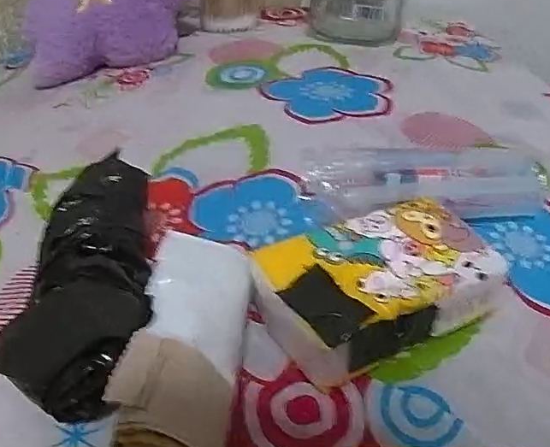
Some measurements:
**How far is the spot at pixel (40, 334) from where the picture was taken? Round it. Tell me briefly.**
Close to 14 centimetres.

**How far into the scene is the spot at pixel (161, 344), counting from the camera? Round it. Answer in a sentence.**
The camera is 14 centimetres from the spot at pixel (161, 344).

**Is the camera more than 20 centimetres away from the spot at pixel (335, 295)?**
Nope.

